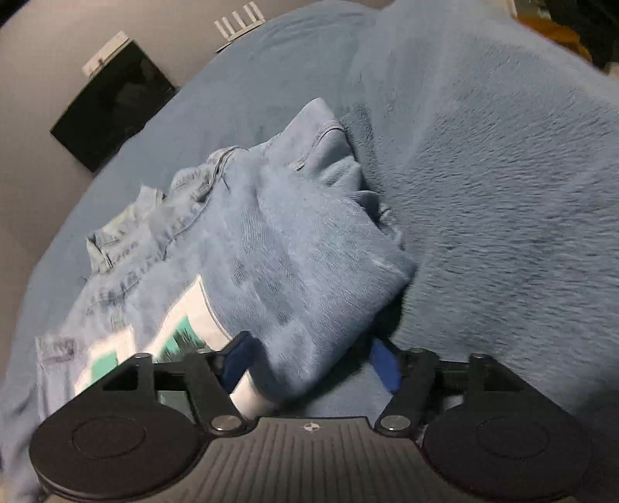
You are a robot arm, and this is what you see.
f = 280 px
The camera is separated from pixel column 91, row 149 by 142.4 centimetres.
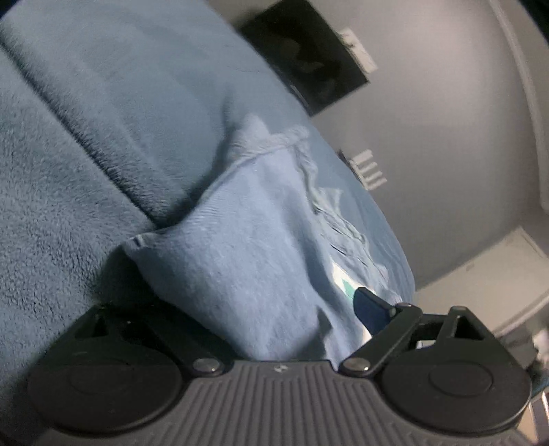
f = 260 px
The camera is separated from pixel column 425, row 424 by 3.8 centimetres.
